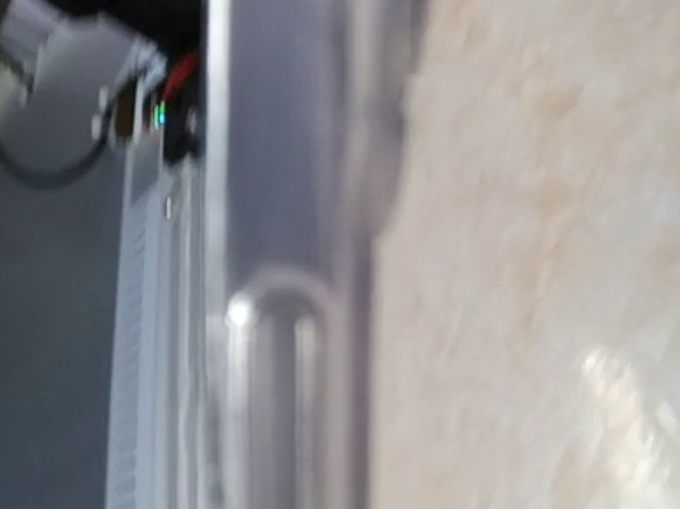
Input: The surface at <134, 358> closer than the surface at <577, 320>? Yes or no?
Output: No
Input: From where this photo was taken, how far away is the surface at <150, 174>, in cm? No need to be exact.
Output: 52
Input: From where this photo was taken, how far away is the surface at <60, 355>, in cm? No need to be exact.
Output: 52
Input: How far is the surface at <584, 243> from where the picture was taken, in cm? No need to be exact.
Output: 28
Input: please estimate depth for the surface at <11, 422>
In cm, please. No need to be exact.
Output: 53
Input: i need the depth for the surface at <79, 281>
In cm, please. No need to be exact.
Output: 54
